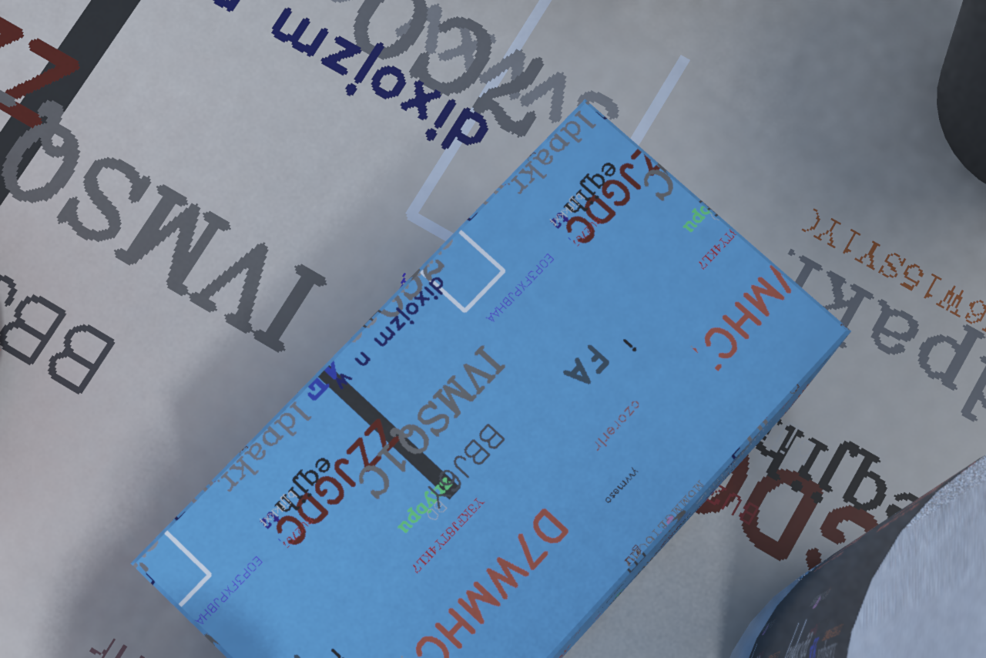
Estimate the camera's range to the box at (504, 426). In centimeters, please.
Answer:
About 33.4 cm from the camera.
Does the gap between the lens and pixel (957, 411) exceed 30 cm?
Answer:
yes
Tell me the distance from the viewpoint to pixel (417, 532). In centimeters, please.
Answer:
Approximately 33.0 cm.
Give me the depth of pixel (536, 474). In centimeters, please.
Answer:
Around 33.2 cm.
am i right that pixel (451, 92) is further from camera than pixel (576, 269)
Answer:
yes
